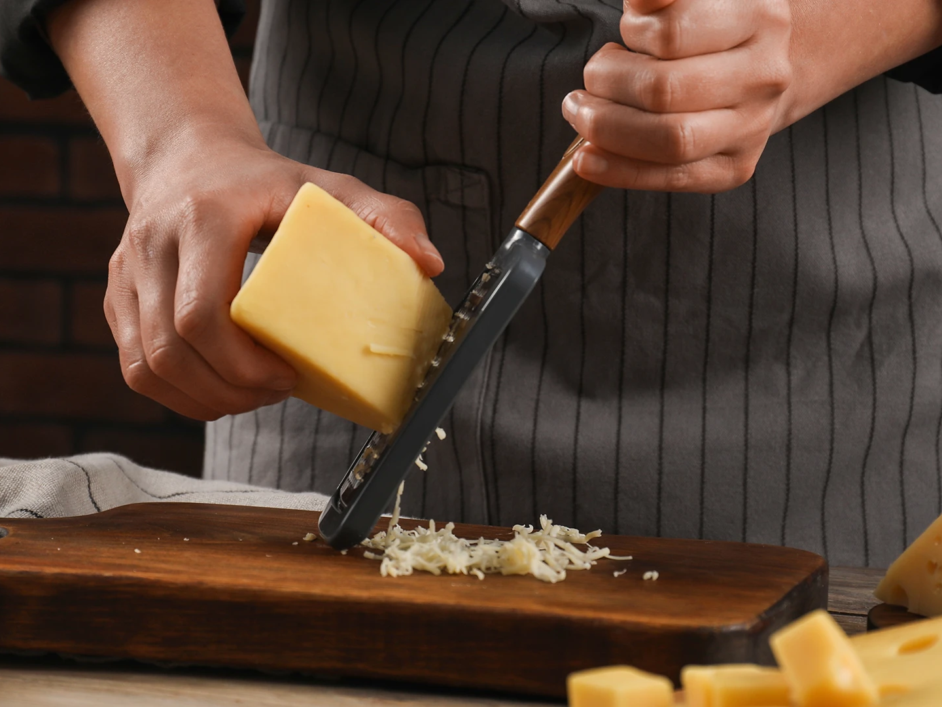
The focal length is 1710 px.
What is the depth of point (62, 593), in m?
0.827
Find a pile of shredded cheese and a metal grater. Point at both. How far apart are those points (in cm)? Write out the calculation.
Pile of shredded cheese: pixel (484, 551), depth ≈ 86.0 cm
Metal grater: pixel (458, 353), depth ≈ 85.6 cm
Gap in the image plane ≈ 10.0 cm
Depth gap = 86.0 − 85.6 = 0.4 cm
Distance = √(gap in the image plane² + depth gap²) = √(10.0² + 0.4²) = 10.0 cm
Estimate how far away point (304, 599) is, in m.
0.803
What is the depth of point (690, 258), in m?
1.114
